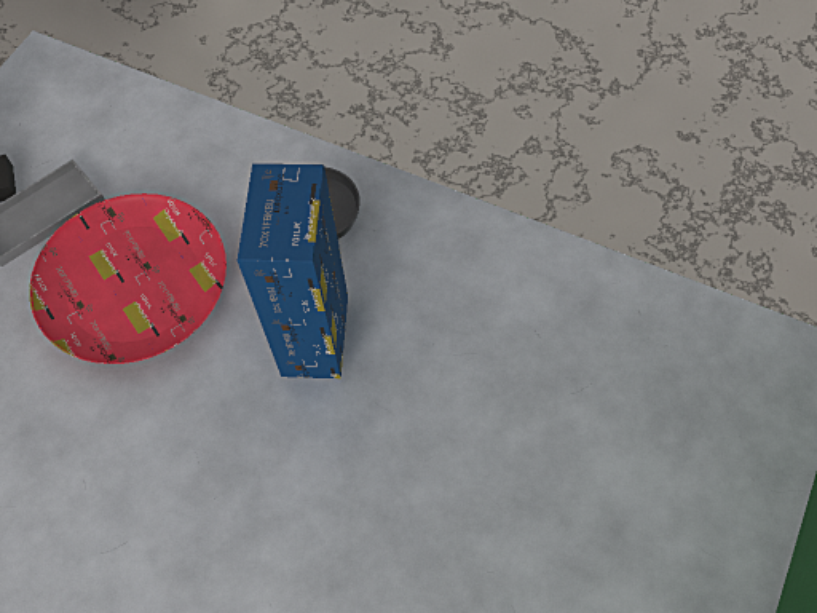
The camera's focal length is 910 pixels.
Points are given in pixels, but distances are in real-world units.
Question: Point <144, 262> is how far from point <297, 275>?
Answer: 31.5 cm

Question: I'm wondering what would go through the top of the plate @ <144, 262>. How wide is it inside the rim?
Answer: 20.1 cm

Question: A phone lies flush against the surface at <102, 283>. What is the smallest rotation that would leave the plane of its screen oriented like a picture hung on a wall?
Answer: 90°

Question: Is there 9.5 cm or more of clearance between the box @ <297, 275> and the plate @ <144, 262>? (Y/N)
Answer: N

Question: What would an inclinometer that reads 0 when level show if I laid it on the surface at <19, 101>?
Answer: 0°

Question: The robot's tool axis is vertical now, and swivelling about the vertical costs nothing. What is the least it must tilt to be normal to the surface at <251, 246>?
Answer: 0°

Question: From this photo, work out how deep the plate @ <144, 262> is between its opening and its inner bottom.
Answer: 1.6 cm

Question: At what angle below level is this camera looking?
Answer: 62°

